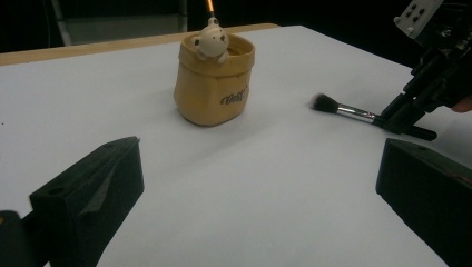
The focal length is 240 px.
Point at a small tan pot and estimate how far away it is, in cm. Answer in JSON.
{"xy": [212, 86], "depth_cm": 23.1}
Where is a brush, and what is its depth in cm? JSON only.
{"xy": [323, 104], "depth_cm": 31.3}
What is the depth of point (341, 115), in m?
0.317
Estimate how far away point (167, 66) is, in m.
0.365
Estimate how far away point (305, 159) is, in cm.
24.1
